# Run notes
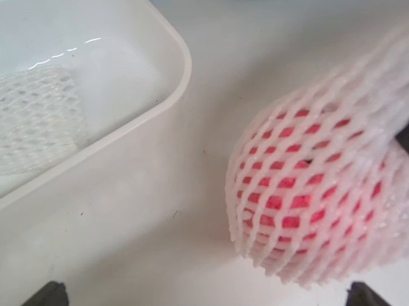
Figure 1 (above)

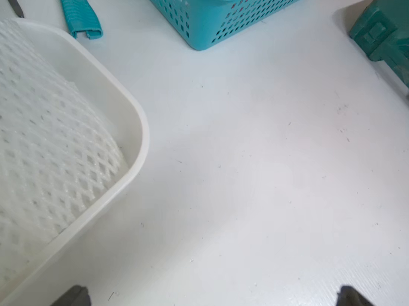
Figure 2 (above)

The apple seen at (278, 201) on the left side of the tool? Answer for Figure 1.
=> No
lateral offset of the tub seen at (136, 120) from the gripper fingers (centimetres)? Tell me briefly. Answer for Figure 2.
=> Roughly 5.9 cm to the left.
